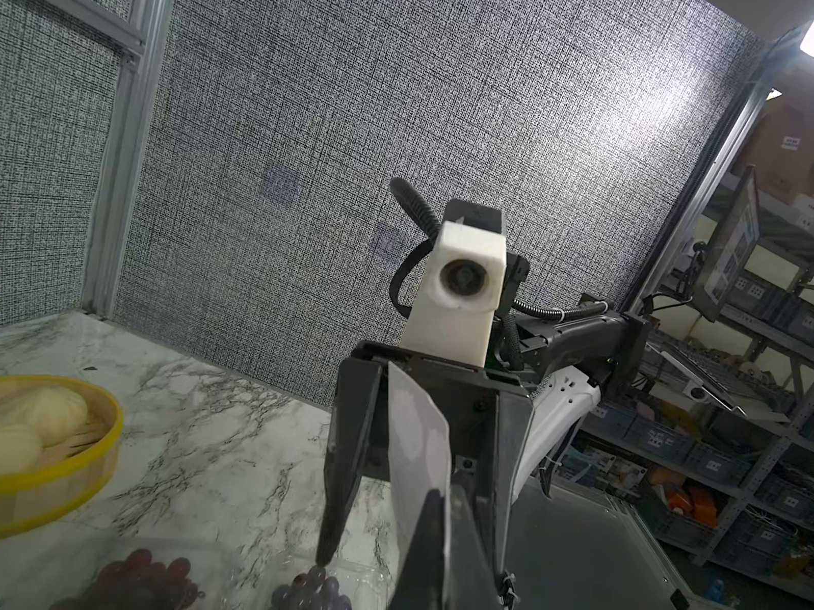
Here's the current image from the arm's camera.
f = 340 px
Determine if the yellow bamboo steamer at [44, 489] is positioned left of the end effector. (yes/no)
Yes.
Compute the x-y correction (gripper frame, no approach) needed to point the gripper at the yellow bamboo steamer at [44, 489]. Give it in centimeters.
37.0 cm to the left, 19.7 cm down.
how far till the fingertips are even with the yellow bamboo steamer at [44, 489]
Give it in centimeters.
15.2 cm.
